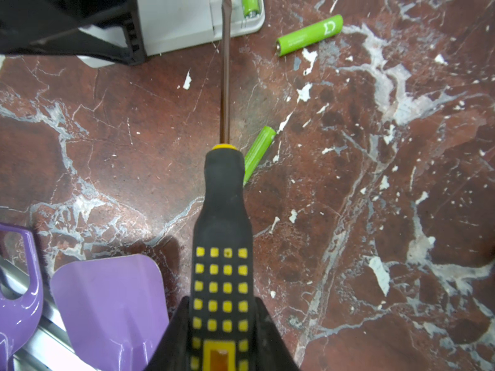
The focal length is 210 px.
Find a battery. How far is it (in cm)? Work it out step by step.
Location: (326, 28)
Endpoints: (276, 48), (342, 22)
Size in the image = √((342 - 276)² + (48 - 22)²) = 71 px
Physical size ≈ 4.5 cm
Distance = focal length × physical size / size in the image = 210 × 4.5 / 71 = 13.3 cm
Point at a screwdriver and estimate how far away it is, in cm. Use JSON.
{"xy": [223, 300], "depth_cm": 6.7}
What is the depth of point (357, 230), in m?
0.150
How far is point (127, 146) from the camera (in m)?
0.153
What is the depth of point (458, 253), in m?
0.149
